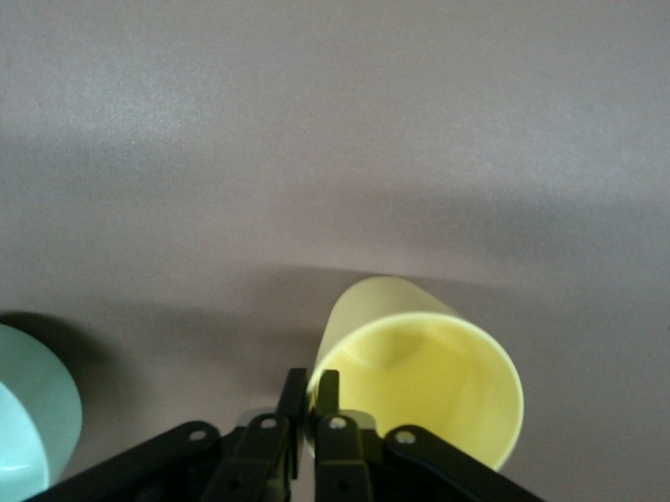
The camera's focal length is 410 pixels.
> How far is the cup seen at (429, 388) from where the picture was taken? No need to be exact. Answer 'none' if you can't see it.
20 cm
